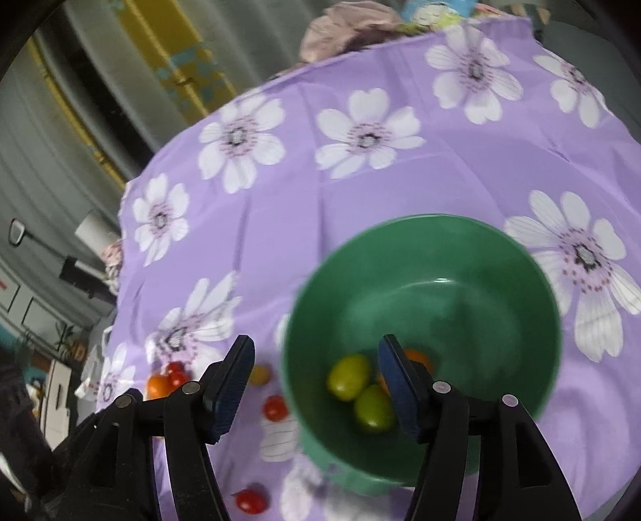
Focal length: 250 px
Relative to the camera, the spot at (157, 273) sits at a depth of 51.8 centimetres.
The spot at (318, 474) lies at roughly 13.4 centimetres from the camera.
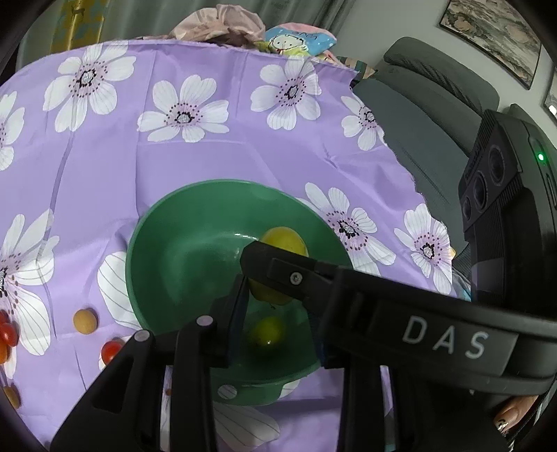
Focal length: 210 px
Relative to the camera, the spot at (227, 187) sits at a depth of 22.6 centimetres.
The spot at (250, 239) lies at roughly 26.6 centimetres from the camera.
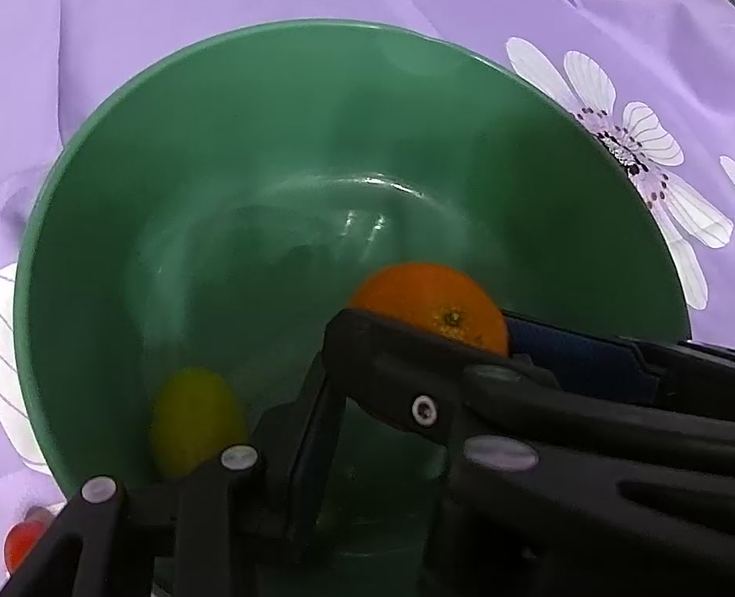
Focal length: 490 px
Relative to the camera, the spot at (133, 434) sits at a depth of 13.0 centimetres.
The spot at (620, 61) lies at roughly 39.1 centimetres from the camera.
